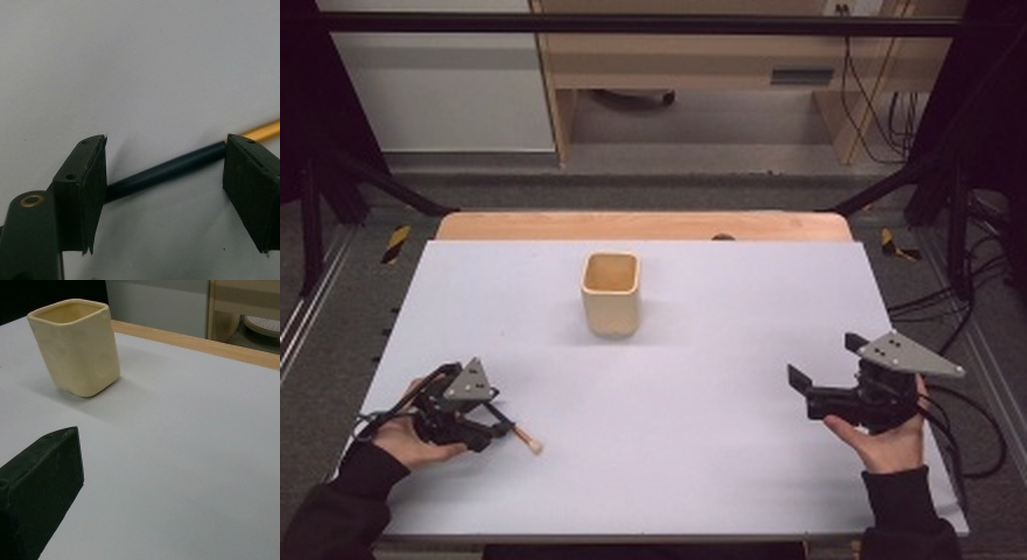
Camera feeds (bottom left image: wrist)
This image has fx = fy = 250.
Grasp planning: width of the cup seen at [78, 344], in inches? 3.9 in.
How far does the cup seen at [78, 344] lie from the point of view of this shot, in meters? 0.303 m.
